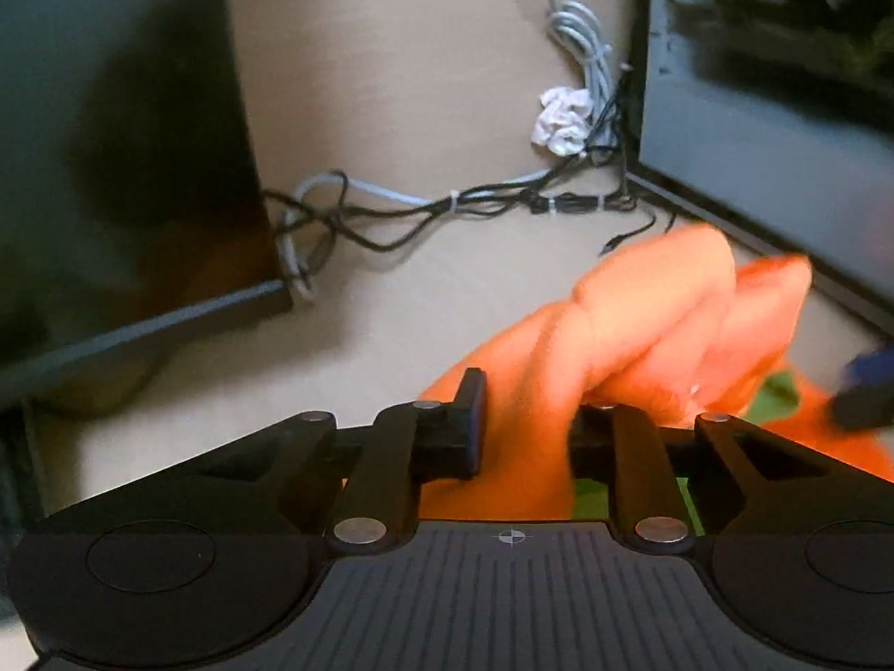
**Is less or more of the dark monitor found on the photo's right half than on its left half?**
less

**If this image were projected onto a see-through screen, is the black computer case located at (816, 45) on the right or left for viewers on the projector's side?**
right

